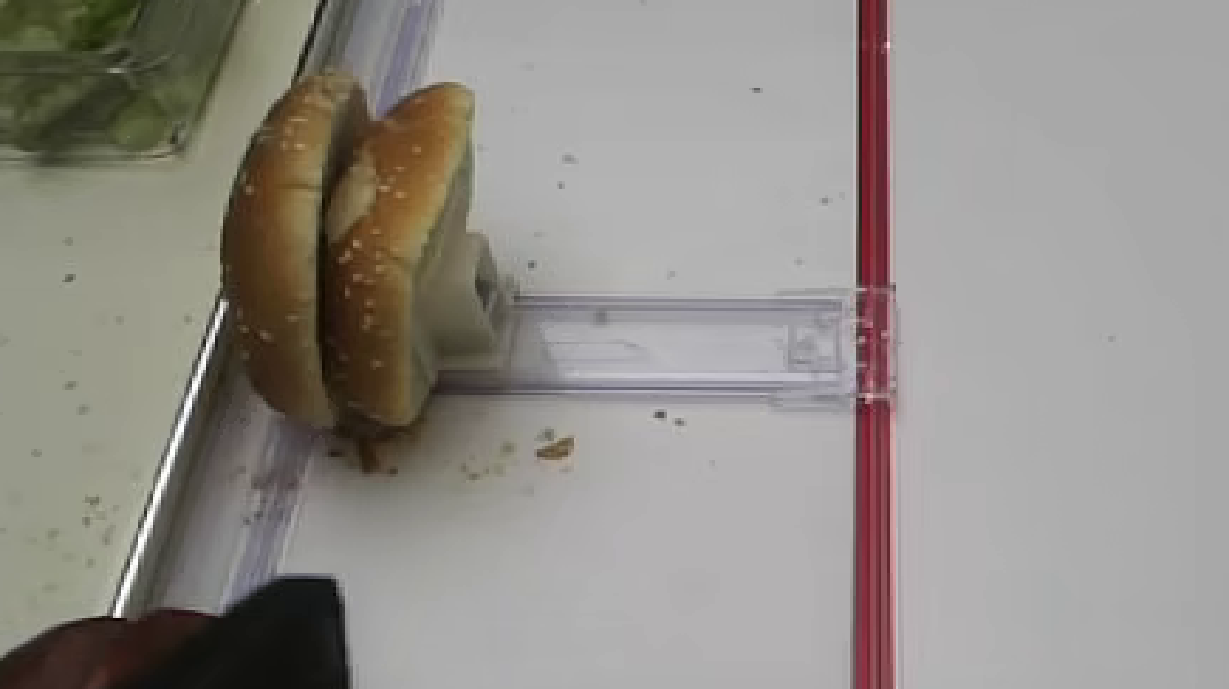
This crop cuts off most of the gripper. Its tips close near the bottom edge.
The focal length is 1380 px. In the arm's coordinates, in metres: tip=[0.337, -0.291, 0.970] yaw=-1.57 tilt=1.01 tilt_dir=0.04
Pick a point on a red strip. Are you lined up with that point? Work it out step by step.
Red strip: pixel (877, 687)
Where the gripper would land, going straight down: below the picture
Offset right in the picture: about 0.004 m
Offset up in the picture: about 0.084 m
Picture right, in the arm's axes = (cos(yaw), sin(yaw)) = (cos(-1.57), sin(-1.57)) = (0.001, -1.000)
Picture up, in the arm's axes = (-sin(yaw), cos(yaw)) = (1.000, 0.001)
Move = offset right * picture right + offset up * picture up = 0.004 * (0.001, -1.000) + 0.084 * (1.000, 0.001) = (0.084, -0.004) m
Goal = tip + move = (0.337, -0.291) + (0.084, -0.004) = (0.421, -0.295) m
Distance to move = sqrt(0.084^2 + (-0.004)^2) = 0.084 m
Lined up (within 0.02 m)? 0.084 >= 0.02, so no
